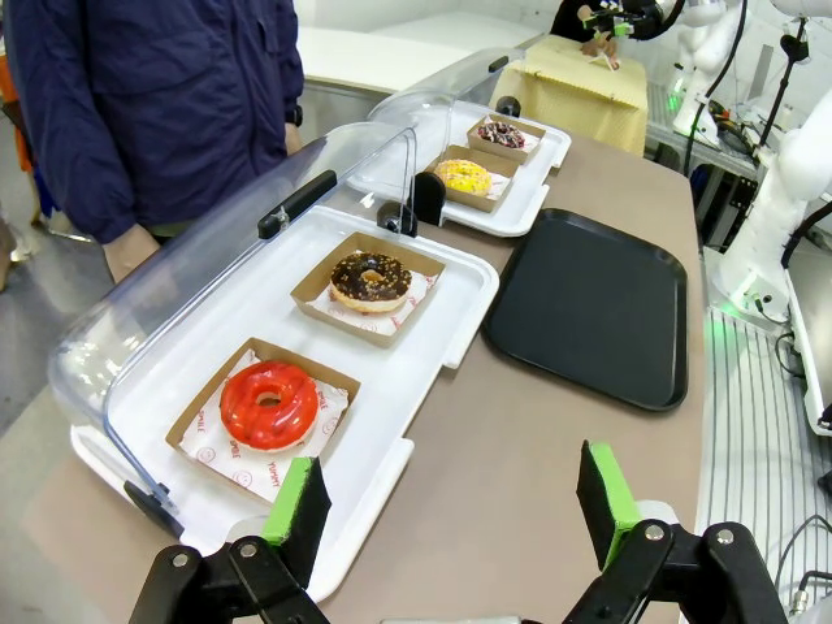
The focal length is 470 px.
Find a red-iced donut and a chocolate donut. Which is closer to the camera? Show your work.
Red-iced donut: pixel (261, 423), depth ~ 39.1 cm
Chocolate donut: pixel (371, 282), depth ~ 53.3 cm
Compare the depths: 39.1 < 53.3
Answer: red-iced donut
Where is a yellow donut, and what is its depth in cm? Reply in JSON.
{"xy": [463, 176], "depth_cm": 73.8}
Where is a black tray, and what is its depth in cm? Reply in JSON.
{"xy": [590, 304], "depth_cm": 59.9}
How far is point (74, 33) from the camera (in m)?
0.363
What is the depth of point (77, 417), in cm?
25.8
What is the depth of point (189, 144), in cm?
53.3
